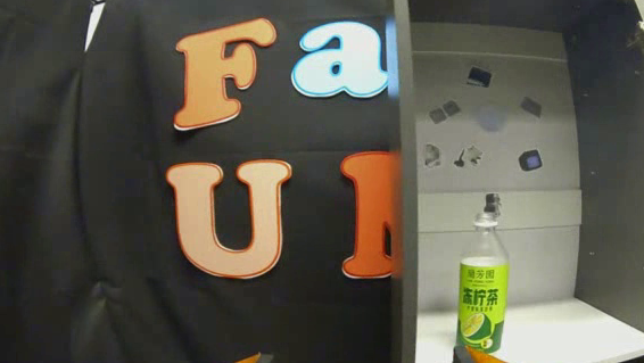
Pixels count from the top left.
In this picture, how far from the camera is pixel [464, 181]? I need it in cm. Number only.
61.5
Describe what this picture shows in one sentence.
A bottle with a green label stands inside an open cabinet, next to black fabric decorated with large colourful letters.
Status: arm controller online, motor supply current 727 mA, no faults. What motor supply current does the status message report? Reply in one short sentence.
The motor supply current is 727 mA.
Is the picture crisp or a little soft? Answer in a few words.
A little soft.
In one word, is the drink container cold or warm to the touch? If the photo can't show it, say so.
Unknown
